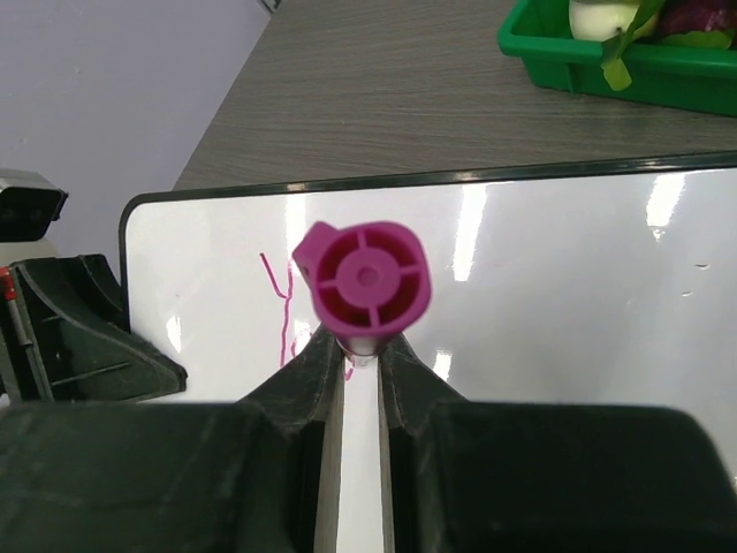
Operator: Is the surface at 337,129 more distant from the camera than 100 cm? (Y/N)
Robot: N
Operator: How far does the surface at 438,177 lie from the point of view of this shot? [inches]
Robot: around 7.4 in
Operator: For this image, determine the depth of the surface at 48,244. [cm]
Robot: around 31.5 cm
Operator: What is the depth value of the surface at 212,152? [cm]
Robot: around 64.9 cm
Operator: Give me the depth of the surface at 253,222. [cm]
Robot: around 23.9 cm
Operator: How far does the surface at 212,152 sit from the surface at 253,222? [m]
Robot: around 0.468 m
